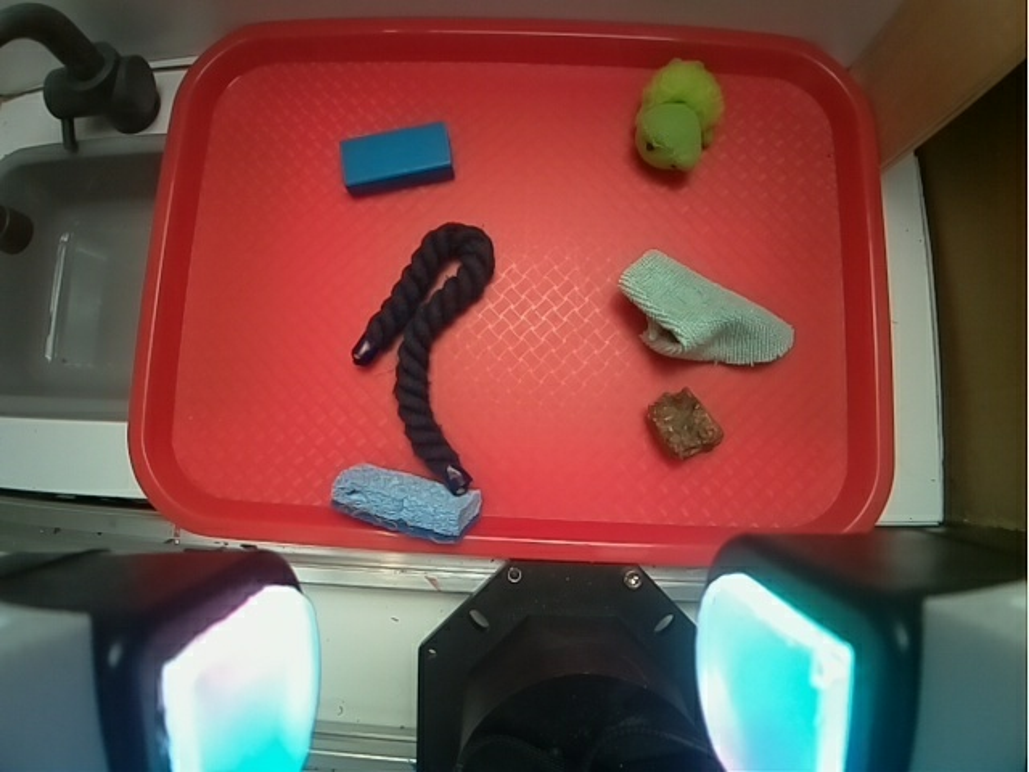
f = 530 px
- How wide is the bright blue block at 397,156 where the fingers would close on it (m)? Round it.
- 0.03m.
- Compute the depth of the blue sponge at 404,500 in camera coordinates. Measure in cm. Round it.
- 26cm.
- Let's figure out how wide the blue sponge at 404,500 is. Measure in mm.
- 28mm.
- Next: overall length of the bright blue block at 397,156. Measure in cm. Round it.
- 6cm.
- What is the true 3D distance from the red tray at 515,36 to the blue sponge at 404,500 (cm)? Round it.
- 26cm.
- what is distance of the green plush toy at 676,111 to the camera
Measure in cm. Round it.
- 27cm.
